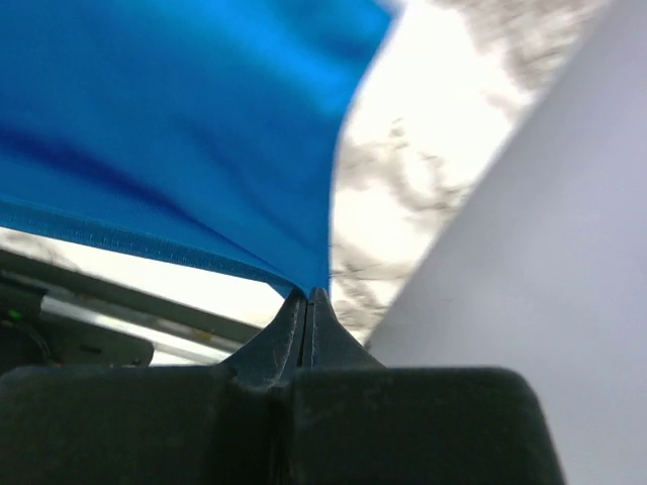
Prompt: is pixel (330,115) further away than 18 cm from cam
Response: yep

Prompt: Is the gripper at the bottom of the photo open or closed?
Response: Closed

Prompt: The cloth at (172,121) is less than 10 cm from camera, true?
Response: nope

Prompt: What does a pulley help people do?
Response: A pulley helps people lift or move loads by changing the direction of a pulling force.

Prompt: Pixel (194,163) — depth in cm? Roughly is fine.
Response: The scene depth at pixel (194,163) is 26 cm.

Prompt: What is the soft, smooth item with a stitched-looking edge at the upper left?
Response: A piece of cloth

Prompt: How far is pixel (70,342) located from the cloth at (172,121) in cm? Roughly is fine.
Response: distance from pixel (70,342) to the cloth at (172,121) is roughly 18 cm

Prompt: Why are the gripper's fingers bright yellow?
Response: They aren't yellow; they're black.

